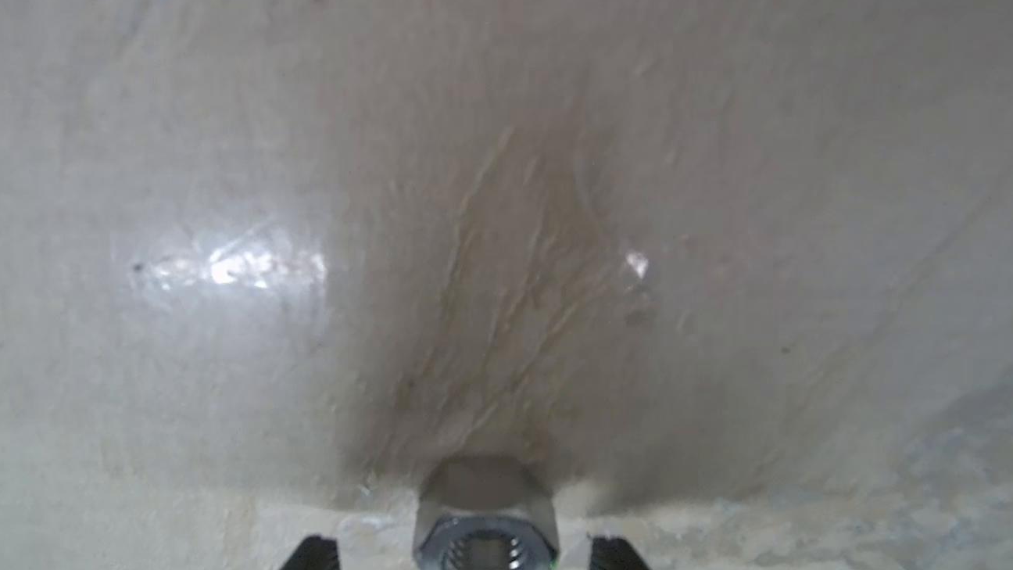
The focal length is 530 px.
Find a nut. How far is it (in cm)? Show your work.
Pixel: (485, 520)
Edges: (415, 531), (556, 531)
Span in the image = 556 - 415 = 141 px
True span ~ 2.6 cm
Depth = focal length * true span / span in the image = 530 * 2.6 / 141 = 9.8 cm
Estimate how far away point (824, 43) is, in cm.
6.9
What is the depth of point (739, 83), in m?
0.07
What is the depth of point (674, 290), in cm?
8.5
